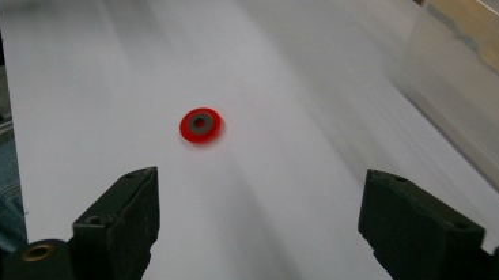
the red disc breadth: 0.028 metres
